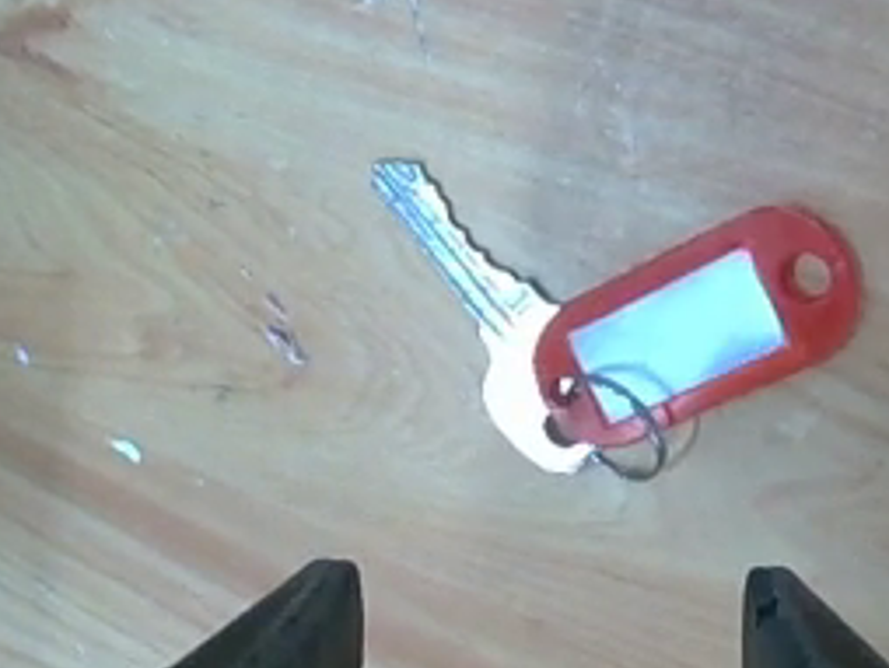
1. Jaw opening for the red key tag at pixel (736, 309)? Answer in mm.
Side to side, the width of the red key tag at pixel (736, 309) is about 22 mm.
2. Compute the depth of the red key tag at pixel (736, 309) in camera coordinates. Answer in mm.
The depth of the red key tag at pixel (736, 309) is 184 mm.
